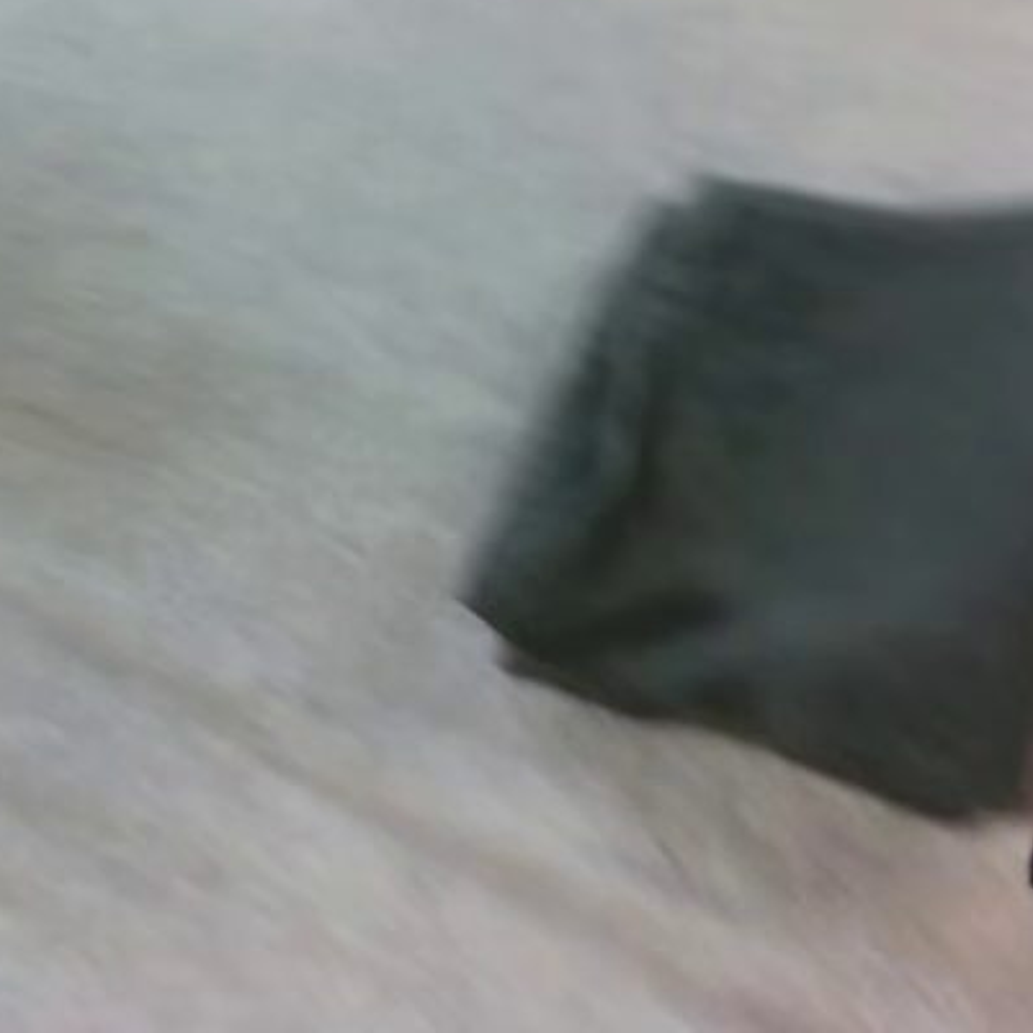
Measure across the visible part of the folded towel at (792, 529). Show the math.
Actual size ~ 15.8 cm
Edge pixels: (734, 734), (885, 206)
Apparent size = sqrt((885 - 734)**2 + (734 - 206)**2) = 549 px
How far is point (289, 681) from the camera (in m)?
0.48
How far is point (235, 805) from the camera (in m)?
0.47
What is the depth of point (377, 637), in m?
0.47
